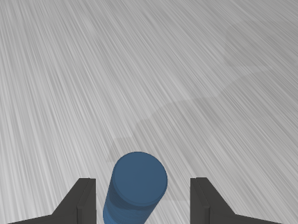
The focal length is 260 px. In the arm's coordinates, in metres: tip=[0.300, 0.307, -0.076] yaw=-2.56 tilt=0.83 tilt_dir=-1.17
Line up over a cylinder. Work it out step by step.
Cylinder: at (134, 188)
Spot straight below the gripper: (142, 204)
Offset right in the picture ≈ -0.003 m
Offset up in the picture ≈ 0.007 m
Picture right, in the arm's axes = (cos(yaw), sin(yaw)) = (cos(-2.56), sin(-2.56)) = (-0.836, -0.549)
Picture up, in the arm's axes = (-sin(yaw), cos(yaw)) = (0.549, -0.836)
Move = offset right × picture right + offset up × picture up = -0.003 × (-0.836, -0.549) + 0.007 × (0.549, -0.836) = (0.006, -0.004) m
Goal = tip + move = (0.300, 0.307) + (0.006, -0.004) = (0.306, 0.303) m
Length of the move = √(0.006² + (-0.004)²) = 0.007 m
Lined up to begin with (within 0.02 m)? 0.007 < 0.02, so yes
